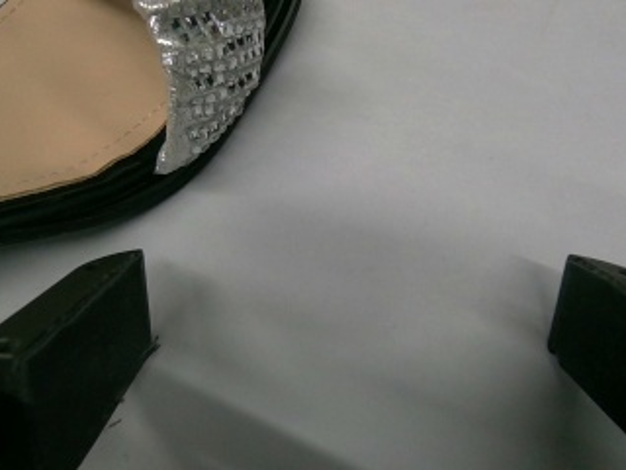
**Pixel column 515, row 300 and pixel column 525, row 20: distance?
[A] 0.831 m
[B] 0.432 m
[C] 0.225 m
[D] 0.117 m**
[D]

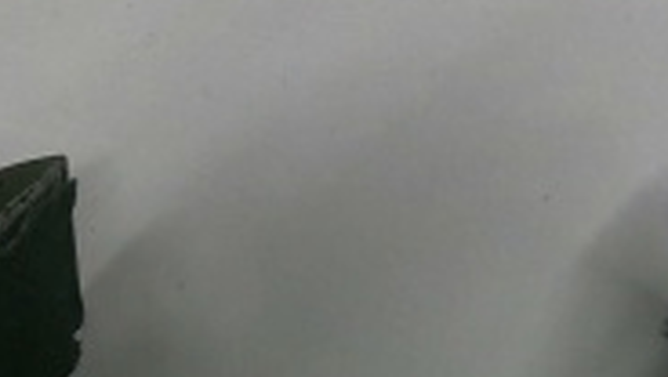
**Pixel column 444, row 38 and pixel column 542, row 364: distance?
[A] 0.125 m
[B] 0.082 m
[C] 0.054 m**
[C]

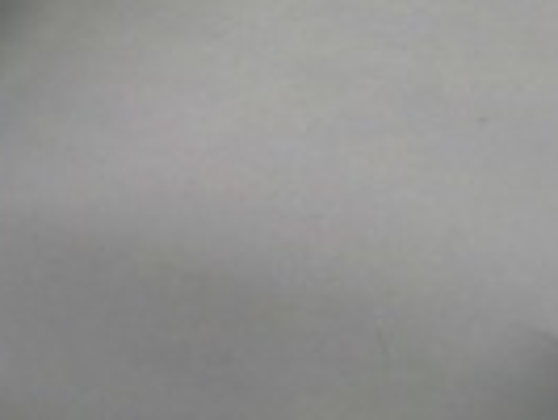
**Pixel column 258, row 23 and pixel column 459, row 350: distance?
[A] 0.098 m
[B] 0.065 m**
[B]

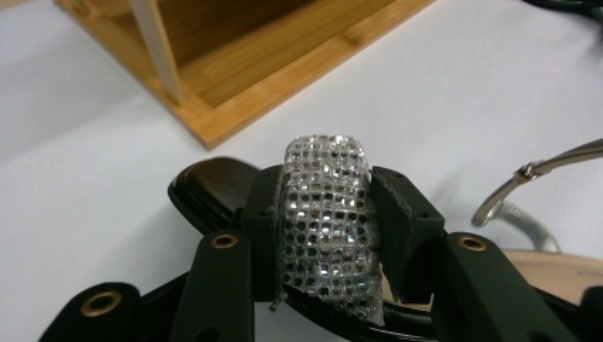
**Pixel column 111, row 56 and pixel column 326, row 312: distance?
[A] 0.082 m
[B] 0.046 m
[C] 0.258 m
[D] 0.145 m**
[C]

